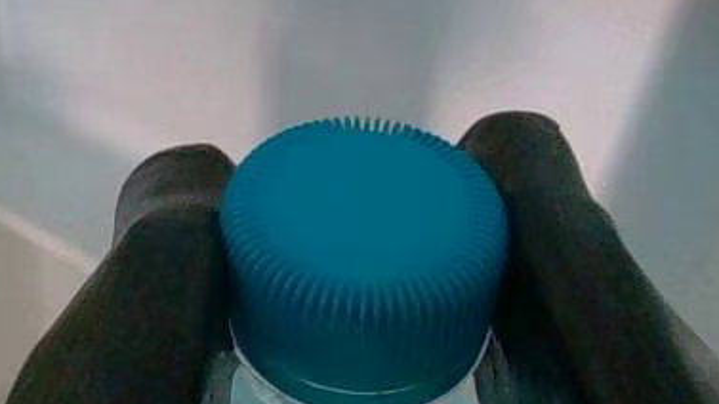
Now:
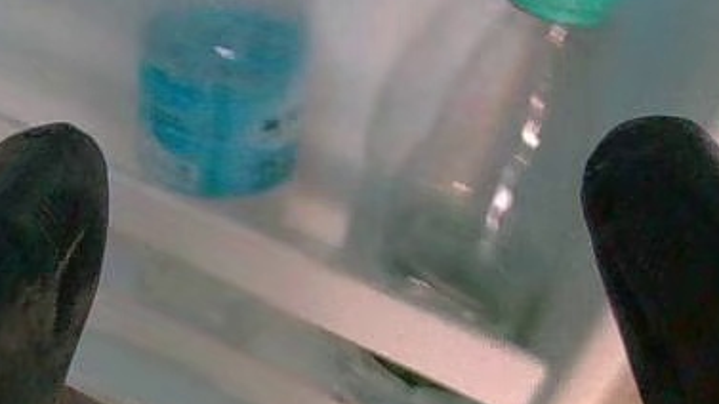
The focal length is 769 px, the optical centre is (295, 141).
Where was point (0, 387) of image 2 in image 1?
on the gripper
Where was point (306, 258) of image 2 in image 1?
out of view
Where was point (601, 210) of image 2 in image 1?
on the gripper
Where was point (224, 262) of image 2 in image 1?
out of view
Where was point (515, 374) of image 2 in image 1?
out of view
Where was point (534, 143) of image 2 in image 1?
out of view
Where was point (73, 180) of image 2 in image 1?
on the gripper
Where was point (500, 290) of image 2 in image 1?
out of view
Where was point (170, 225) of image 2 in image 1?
out of view
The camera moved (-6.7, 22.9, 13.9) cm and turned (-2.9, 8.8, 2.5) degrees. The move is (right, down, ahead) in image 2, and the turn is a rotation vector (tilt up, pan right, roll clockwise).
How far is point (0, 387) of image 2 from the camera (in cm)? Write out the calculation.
In image 1: it moves with the camera, so can't triangulate
Depth ≈ 6.6 cm
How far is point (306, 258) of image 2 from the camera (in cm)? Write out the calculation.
In image 1: out of view, so can't triangulate
Depth ≈ 25.0 cm
